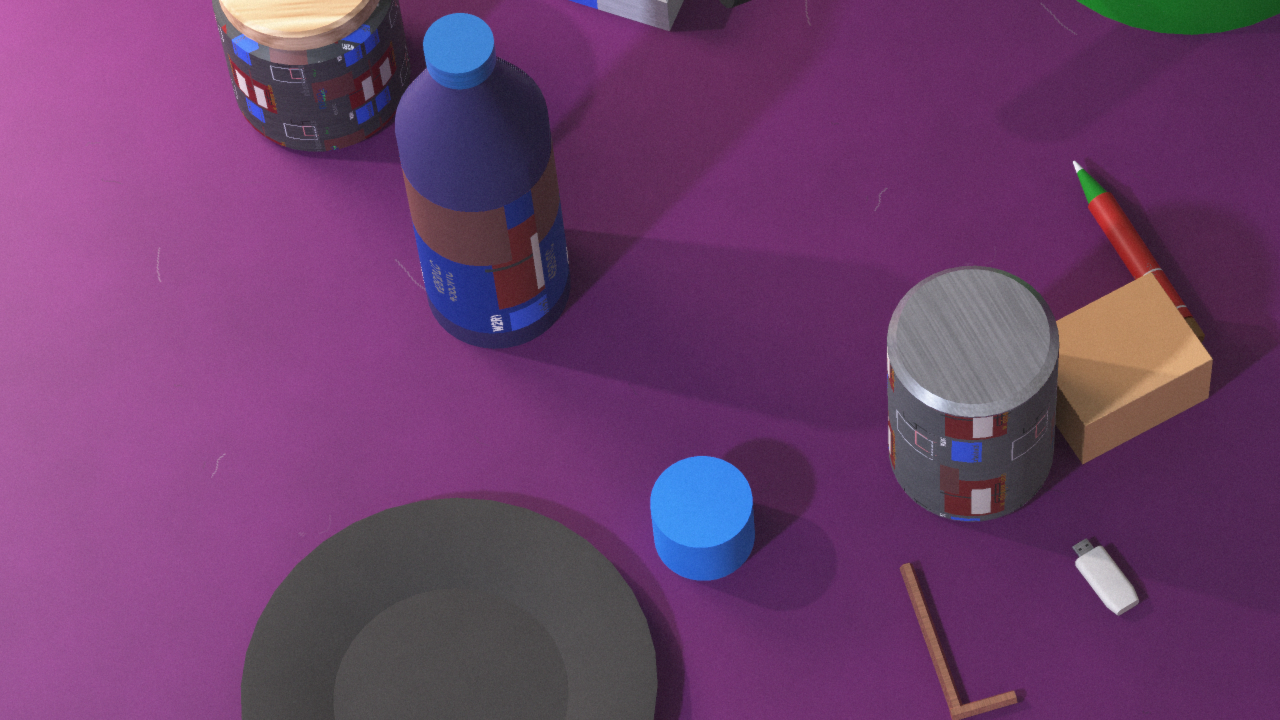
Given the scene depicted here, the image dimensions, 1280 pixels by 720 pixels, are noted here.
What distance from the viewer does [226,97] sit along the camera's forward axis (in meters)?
2.233

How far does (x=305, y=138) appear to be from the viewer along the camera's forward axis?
7.216 ft

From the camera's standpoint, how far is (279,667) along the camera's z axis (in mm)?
2079

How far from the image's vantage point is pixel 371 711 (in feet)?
6.809

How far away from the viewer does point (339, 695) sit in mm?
2080

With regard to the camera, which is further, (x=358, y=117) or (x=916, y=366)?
(x=358, y=117)

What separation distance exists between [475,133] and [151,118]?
0.268 metres

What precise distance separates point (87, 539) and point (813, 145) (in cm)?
38.4

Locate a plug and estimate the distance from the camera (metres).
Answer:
(1105,577), 2.084 metres

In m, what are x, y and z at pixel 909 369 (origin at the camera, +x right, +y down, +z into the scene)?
(0.115, 0.004, 2.021)

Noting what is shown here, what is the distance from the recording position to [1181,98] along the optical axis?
2205 mm

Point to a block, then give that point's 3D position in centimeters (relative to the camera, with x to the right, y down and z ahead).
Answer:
(1126,367), at (21.6, 0.3, 209.7)

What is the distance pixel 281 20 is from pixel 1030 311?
1.211 ft

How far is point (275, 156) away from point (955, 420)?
38.5 centimetres

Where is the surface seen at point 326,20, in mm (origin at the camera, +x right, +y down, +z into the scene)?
(-141, -153, 2128)

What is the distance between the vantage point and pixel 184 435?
7.052 ft

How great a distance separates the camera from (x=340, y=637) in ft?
6.859
